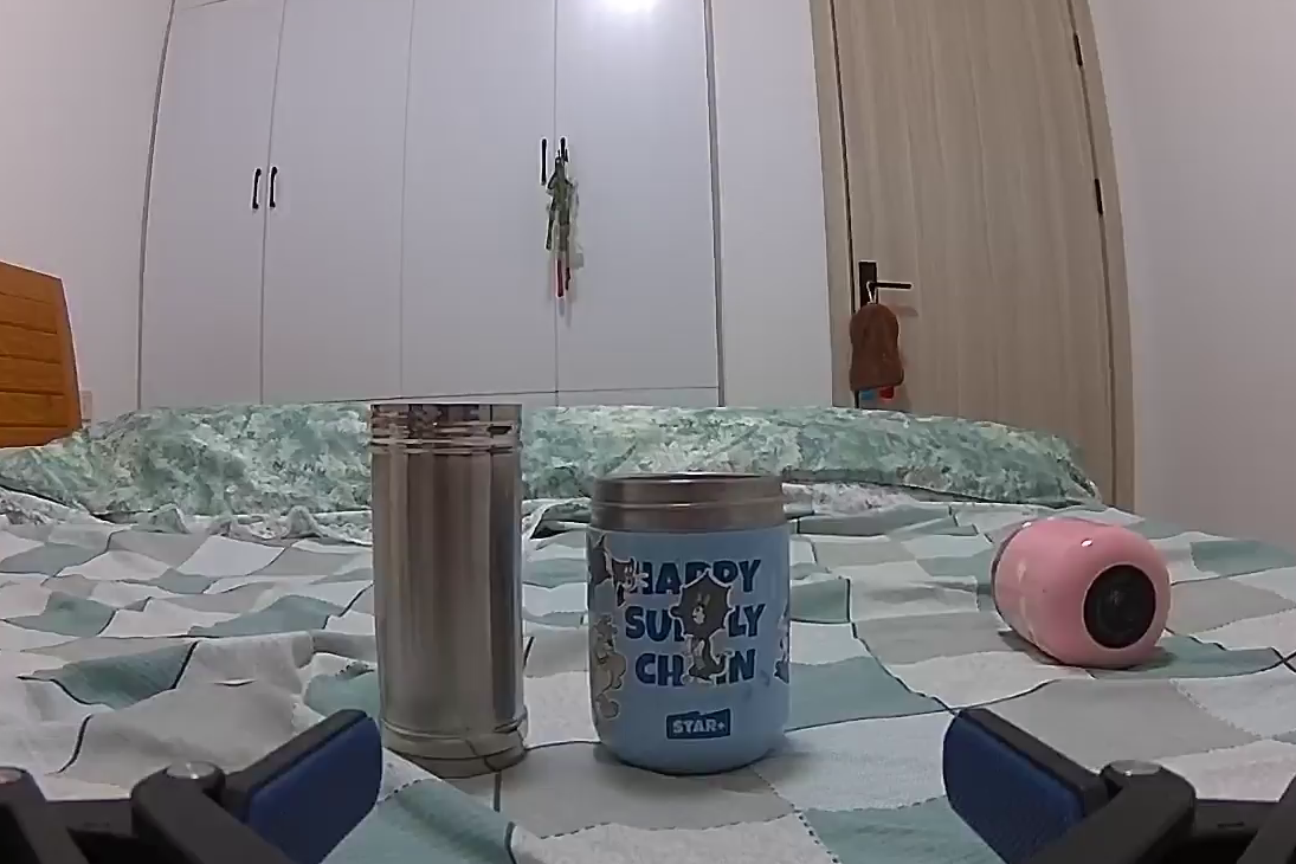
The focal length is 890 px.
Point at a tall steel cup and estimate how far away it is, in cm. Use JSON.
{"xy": [447, 481], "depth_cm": 32.6}
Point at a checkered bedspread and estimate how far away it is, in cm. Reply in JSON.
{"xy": [79, 625], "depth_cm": 56.5}
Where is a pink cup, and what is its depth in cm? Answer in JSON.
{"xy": [1080, 587], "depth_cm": 42.2}
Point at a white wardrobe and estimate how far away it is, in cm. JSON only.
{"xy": [395, 32], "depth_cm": 222.5}
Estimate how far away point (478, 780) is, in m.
0.32
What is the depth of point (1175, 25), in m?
1.88
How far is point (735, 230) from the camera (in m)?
2.29
